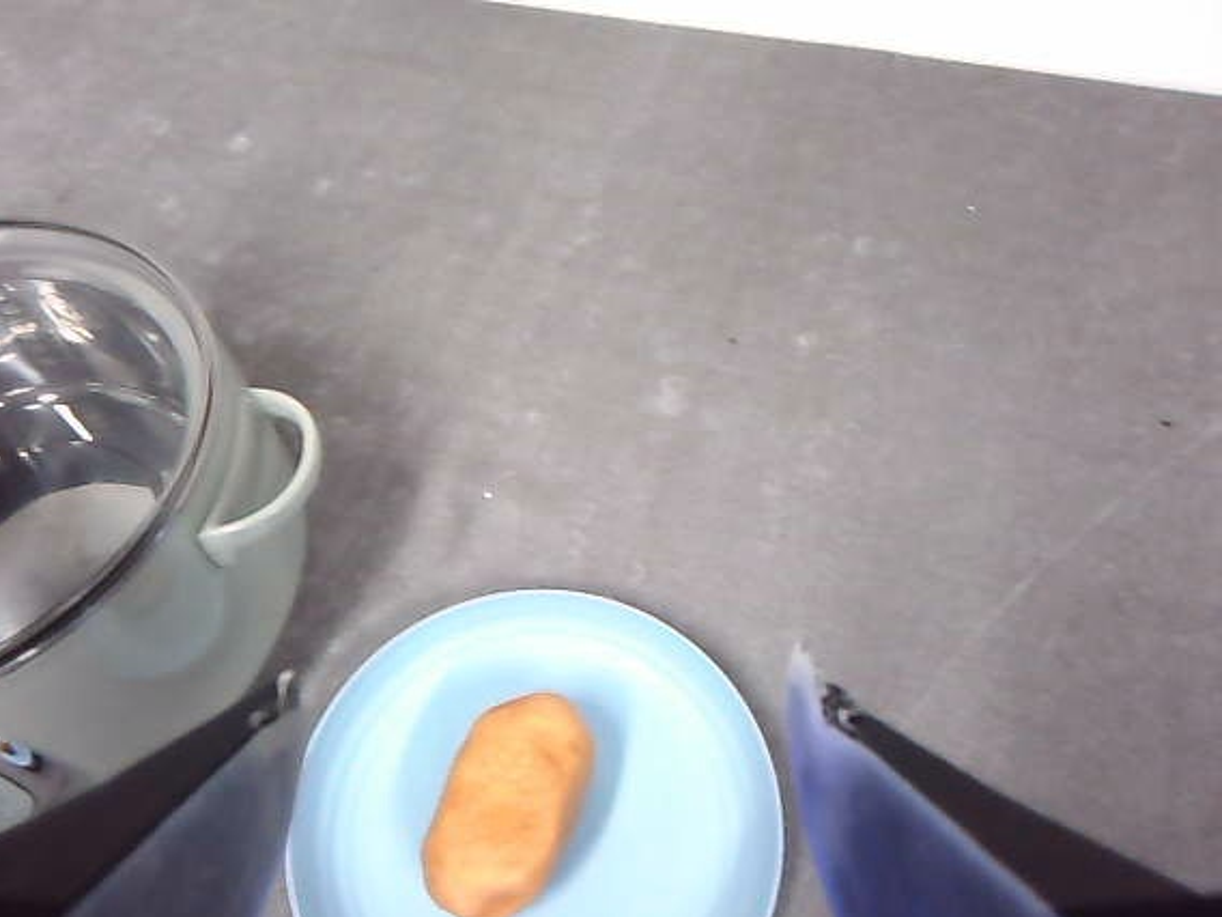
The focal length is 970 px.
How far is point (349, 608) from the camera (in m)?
0.47
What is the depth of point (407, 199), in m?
0.62
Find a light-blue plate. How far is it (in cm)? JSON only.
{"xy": [685, 862], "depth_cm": 39.5}
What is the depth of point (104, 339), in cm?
44.6
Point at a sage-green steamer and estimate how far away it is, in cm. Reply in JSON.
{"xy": [229, 567], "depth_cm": 37.9}
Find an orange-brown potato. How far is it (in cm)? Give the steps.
Location: (506, 801)
Edges: (446, 779), (570, 832)
Span in the image = √((570 − 446)² + (832 − 779)²) = 135 px
Real span ≈ 5.1 cm
Distance = focal length × real span / span in the image = 970 × 5.1 / 135 = 36.6 cm
